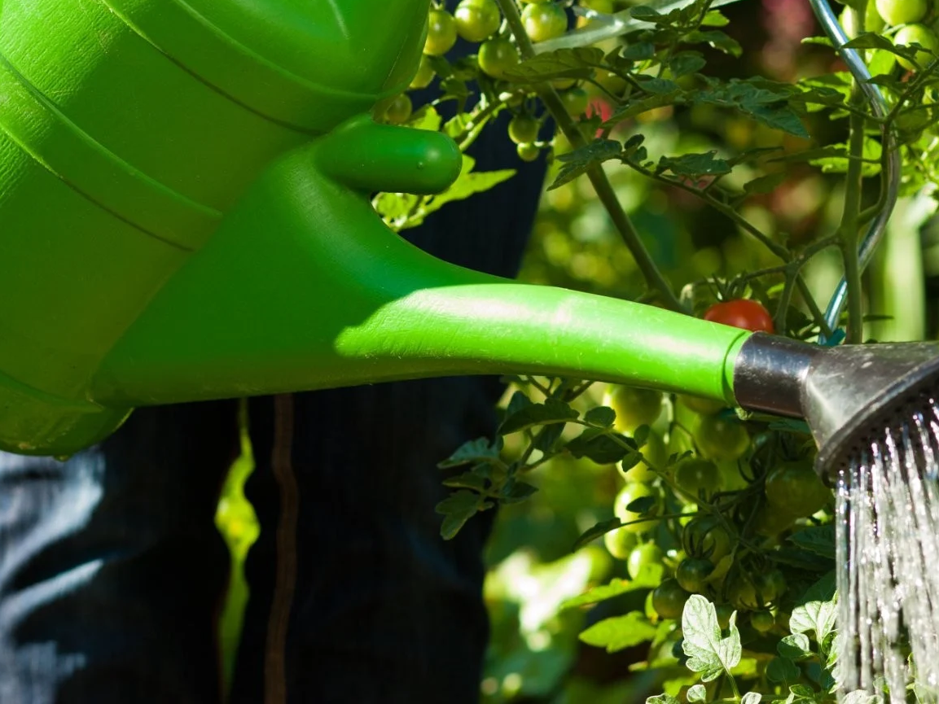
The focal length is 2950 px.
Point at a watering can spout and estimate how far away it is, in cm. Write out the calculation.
Pixel: (375, 296)
Edge pixels: (167, 284), (743, 334)
Size in the image = sqrt((743 - 167)^2 + (334 - 284)^2) = 578 px
True size ≈ 23.8 cm
Depth = focal length * true size / size in the image = 2950 * 23.8 / 578 = 121.5 cm
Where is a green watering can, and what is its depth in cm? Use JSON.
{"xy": [134, 62], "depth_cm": 119.5}
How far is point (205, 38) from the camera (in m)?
1.193
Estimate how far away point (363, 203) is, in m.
1.240
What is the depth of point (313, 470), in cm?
150.6
